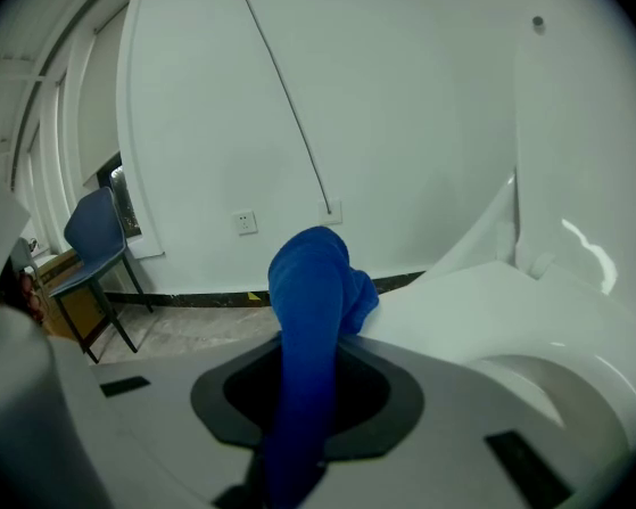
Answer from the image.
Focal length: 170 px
From the camera, how far is point 292,263? (in inches) Digits only. -> 4.0
From the camera, how far is point 286,287? (in inches) Digits only. -> 3.8
From the camera, how far is point 236,118? (in inches) Digits only. -> 18.9
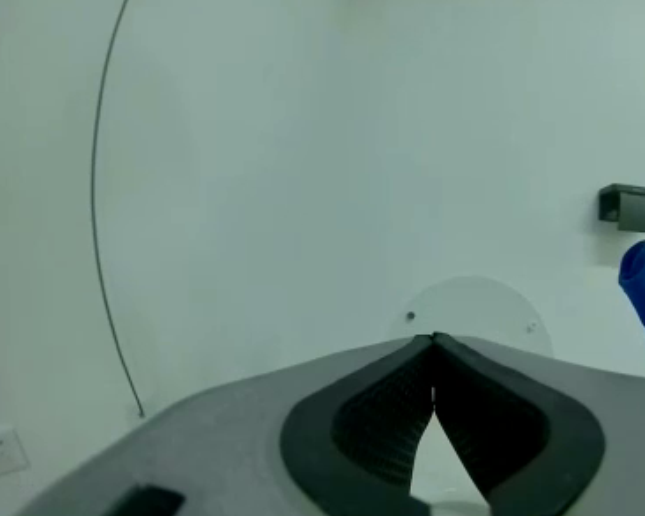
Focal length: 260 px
From the camera, how far is point 365,296? (in inches) Digits only. -> 36.2
From the camera, how far is point 247,309? (in inches) Digits only. -> 35.3
From the camera, how far is point 504,240? (in inches) Digits only. -> 26.1
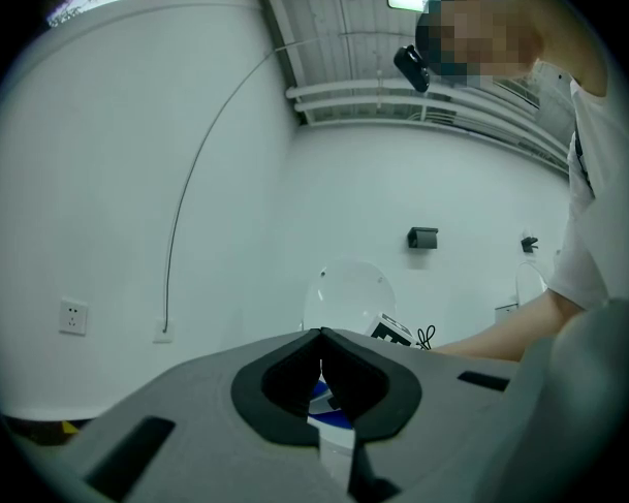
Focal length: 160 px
From the camera, how far is point 407,226? (in inches) Digits only. -> 38.2
From the camera, how far is point 400,147? (in inches) Digits only. -> 48.9
From the camera, how far is point 396,185? (in inches) Digits only. -> 43.2
